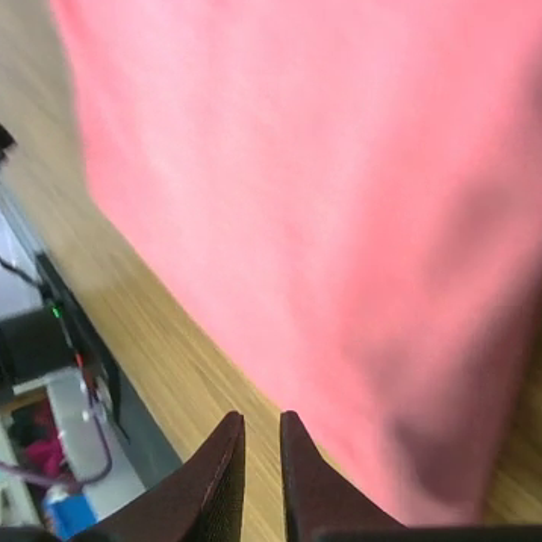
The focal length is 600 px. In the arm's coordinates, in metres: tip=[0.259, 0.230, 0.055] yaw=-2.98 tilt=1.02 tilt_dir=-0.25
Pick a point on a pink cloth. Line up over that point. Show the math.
Pink cloth: pixel (351, 167)
Where the gripper would land: (370, 379)
Offset right in the picture ~ -0.005 m
Offset up in the picture ~ 0.058 m
Picture right, in the arm's axes = (cos(yaw), sin(yaw)) = (cos(-2.98), sin(-2.98)) = (-0.987, -0.161)
Picture up, in the arm's axes = (-sin(yaw), cos(yaw)) = (0.161, -0.987)
Move = offset right * picture right + offset up * picture up = -0.005 * (-0.987, -0.161) + 0.058 * (0.161, -0.987) = (0.014, -0.056) m
Goal = tip + move = (0.259, 0.230) + (0.014, -0.056) = (0.273, 0.174) m
Length of the move = sqrt(0.014**2 + (-0.056)**2) = 0.058 m
Lined up before moving (within 0.02 m)? 0.058 >= 0.02, so no
